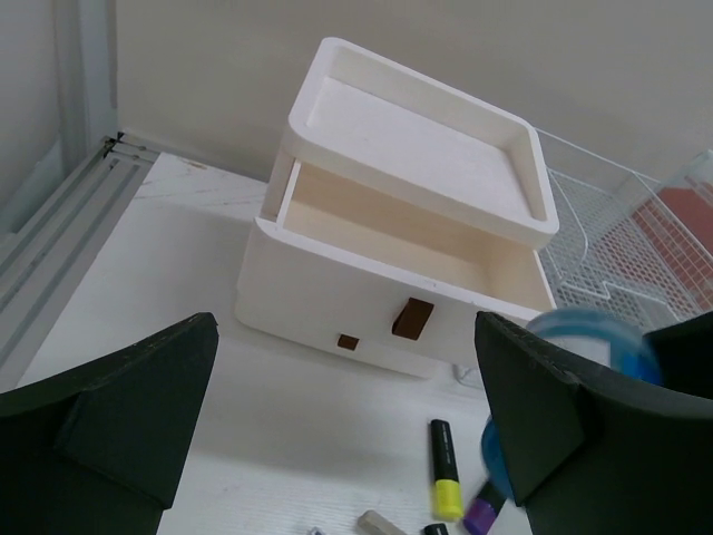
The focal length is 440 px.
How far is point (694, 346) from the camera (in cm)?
18.3
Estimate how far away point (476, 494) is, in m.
0.47
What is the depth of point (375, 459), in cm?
46.0
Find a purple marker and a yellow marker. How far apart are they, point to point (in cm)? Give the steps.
Purple marker: pixel (481, 515), depth ≈ 44.4 cm
Yellow marker: pixel (447, 493), depth ≈ 44.9 cm
Gap in the image plane ≈ 4.1 cm
Depth gap = 44.9 - 44.4 = 0.5 cm
Straight-line distance = √(gap in the image plane² + depth gap²) = √(4.1² + 0.5²) = 4.1 cm
